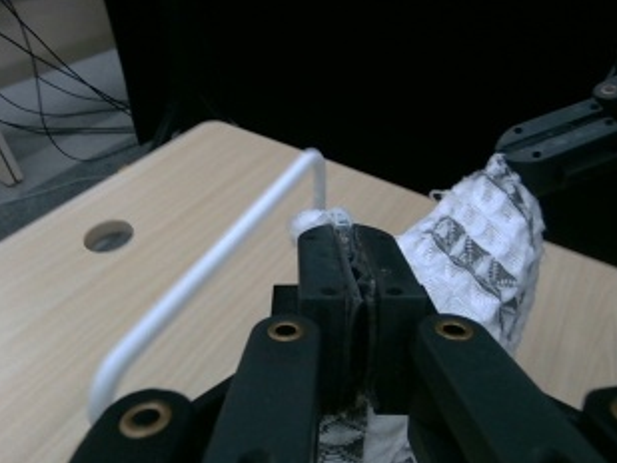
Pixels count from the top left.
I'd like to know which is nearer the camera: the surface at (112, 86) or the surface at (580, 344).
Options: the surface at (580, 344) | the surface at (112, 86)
the surface at (580, 344)
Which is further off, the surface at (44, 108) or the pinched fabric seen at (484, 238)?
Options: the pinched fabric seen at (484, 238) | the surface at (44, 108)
the surface at (44, 108)
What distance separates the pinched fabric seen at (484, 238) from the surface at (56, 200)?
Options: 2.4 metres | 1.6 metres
1.6 metres
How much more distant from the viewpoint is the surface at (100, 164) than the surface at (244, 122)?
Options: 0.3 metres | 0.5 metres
0.3 metres
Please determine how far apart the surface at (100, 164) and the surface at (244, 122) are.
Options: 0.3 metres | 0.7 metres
0.7 metres
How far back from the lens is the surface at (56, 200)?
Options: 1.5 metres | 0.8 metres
1.5 metres
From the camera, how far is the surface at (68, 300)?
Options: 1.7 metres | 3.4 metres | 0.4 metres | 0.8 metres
0.4 metres
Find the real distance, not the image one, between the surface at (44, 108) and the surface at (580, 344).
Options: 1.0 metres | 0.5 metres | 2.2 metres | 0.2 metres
2.2 metres
